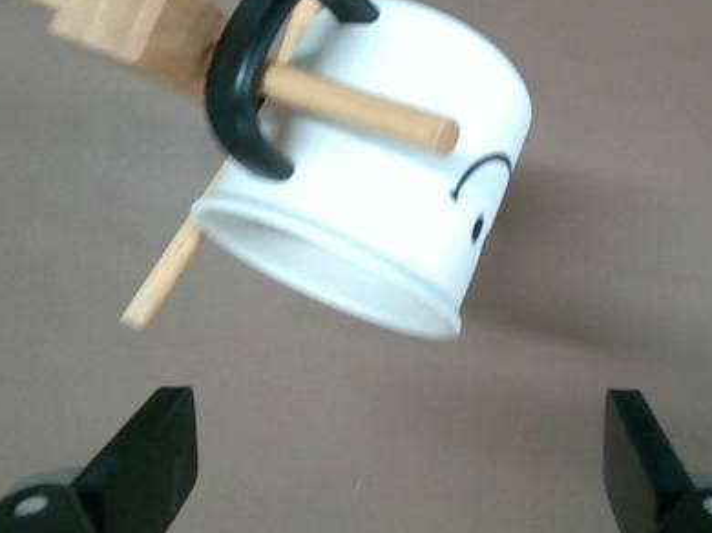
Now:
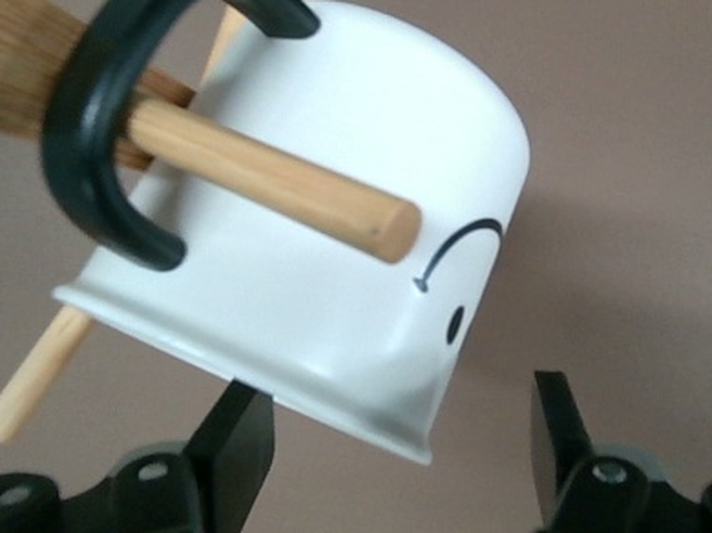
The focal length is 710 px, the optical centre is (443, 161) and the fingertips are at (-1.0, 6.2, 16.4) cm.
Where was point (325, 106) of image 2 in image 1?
[385, 70]
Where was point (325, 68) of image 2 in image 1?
[384, 44]
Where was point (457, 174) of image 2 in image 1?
[479, 118]
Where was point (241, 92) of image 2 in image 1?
[324, 62]
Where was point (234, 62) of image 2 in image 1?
[316, 42]
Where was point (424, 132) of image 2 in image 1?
[453, 88]
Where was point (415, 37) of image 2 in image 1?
[448, 20]
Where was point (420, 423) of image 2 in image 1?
[453, 294]
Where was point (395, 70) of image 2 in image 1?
[434, 44]
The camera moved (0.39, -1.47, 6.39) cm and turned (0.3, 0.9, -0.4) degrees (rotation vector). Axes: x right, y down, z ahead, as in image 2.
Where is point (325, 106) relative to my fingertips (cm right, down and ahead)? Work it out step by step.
In image 1: (385, 70)
Lens distortion: small
Without the rotation = (385, 70) rotated by (-0.3, -0.9, 0.4) degrees = (374, 73)
Shift in x = 374 − 325 = 49 px
Pixels from centre = 374 − 443 = -69 px
Depth = (focal length × move right − pixels from centre × move ahead) ÷ shift = (710 × 0.39 − (-69) × 6.39) ÷ 49 = (276.9 − (-440.91)) ÷ 49 = 717.81 ÷ 49 = 14.6 cm
Right of the camera = (x − centre x) × depth ÷ focal length = (325 − 443) × 14.6 ÷ 710 = -2.4 cm
Down from the camera = (y − centre y) × depth ÷ focal length = (106 − 161) × 14.6 ÷ 710 = -1.1 cm
From the fingertips = (right, down, depth) − fingertips = (-2.4, -1.1, 14.6) − (-1.0, 6.2, 16.4) = (-1.4, -7.3, -1.8) cm
Would closing now pinch that exact spot? no
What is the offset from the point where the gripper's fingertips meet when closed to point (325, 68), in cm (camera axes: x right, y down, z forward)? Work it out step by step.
In image 1: (384, 44)
Lens distortion: small
Without the rotation = (384, 44) rotated by (-0.3, -0.9, 0.4) degrees = (374, 47)
Shift in x = 374 − 325 = 49 px
Pixels from centre = 374 − 443 = -69 px
Depth = (focal length × move right − pixels from centre × move ahead) ÷ shift = (710 × 0.39 − (-69) × 6.39) ÷ 49 = (276.9 − (-440.91)) ÷ 49 = 717.81 ÷ 49 = 14.6 cm
Right of the camera = (x − centre x) × depth ÷ focal length = (325 − 443) × 14.6 ÷ 710 = -2.4 cm
Down from the camera = (y − centre y) × depth ÷ focal length = (68 − 161) × 14.6 ÷ 710 = -1.9 cm
From the fingertips = (right, down, depth) − fingertips = (-2.4, -1.9, 14.6) − (-1.0, 6.2, 16.4) = (-1.4, -8.1, -1.8) cm
Would closing now pinch that exact spot? no
